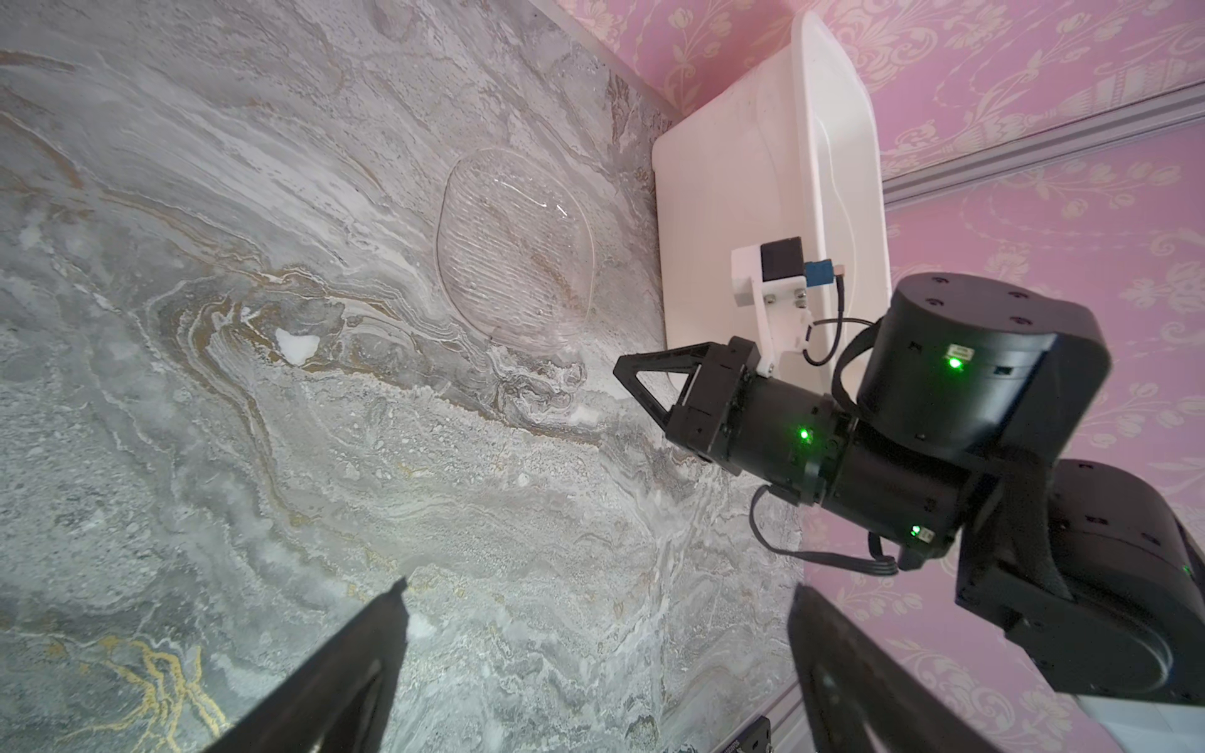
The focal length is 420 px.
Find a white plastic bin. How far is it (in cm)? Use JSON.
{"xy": [767, 165], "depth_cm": 37.3}
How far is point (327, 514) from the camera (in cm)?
24.6
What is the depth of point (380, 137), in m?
0.280
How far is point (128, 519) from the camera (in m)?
0.193
